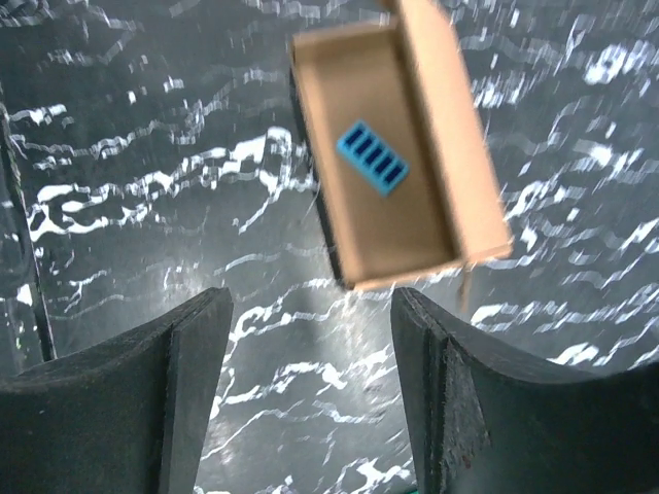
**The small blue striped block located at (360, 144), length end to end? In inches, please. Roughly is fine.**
2

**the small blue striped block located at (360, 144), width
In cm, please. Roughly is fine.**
3

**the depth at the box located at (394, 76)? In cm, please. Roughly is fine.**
35

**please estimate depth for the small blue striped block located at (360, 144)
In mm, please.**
330

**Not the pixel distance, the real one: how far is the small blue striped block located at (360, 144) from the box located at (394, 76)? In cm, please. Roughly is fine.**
7

